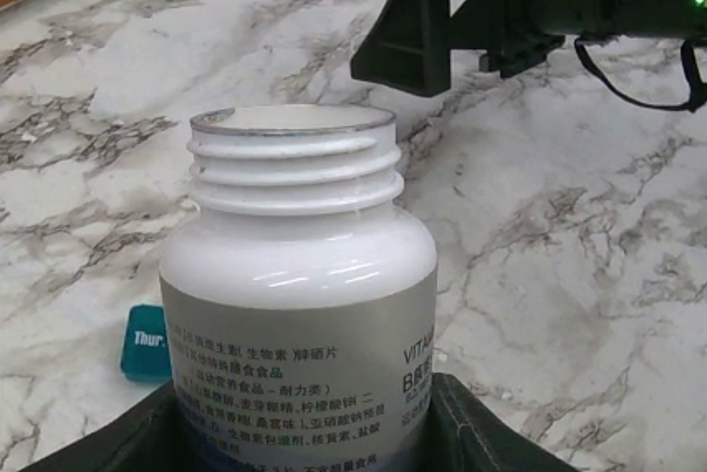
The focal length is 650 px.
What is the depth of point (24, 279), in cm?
35.8
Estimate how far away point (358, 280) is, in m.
0.102
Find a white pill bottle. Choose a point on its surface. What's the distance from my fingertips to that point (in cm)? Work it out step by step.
Where the fingertips would meet: pixel (310, 389), depth ≈ 14.9 cm
White pill bottle: pixel (297, 282), depth ≈ 10.0 cm
Forward = object depth − fingertip depth = 10.0 − 14.9 = -4.9 cm
Right of the fingertips ≈ 0.0 cm
Down from the fingertips ≈ -2.2 cm
Total distance = √(forward² + right² + down²) = √((-4.9)² + 0.0² + (-2.2)²) = 5.4 cm
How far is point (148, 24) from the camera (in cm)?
46.4
